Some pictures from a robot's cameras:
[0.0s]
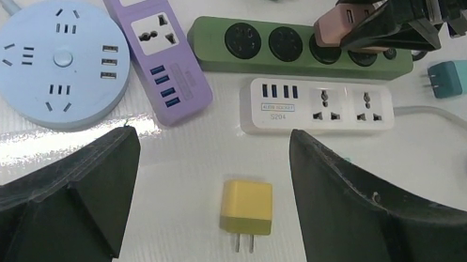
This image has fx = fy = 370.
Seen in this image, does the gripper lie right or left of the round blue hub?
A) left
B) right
B) right
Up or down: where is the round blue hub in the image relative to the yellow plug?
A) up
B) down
A) up
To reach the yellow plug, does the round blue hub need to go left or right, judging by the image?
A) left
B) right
B) right
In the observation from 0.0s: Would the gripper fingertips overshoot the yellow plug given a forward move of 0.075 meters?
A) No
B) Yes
B) Yes
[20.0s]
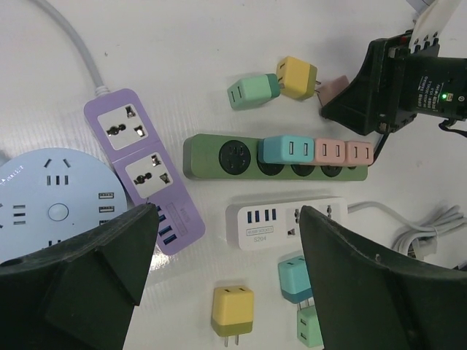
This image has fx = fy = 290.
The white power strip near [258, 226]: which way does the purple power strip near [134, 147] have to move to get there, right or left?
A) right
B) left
A) right
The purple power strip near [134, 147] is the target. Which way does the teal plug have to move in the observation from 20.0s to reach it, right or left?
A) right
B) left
B) left
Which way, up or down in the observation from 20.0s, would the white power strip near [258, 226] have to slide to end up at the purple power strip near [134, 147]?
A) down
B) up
B) up
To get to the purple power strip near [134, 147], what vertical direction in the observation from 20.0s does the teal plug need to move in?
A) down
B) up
A) down
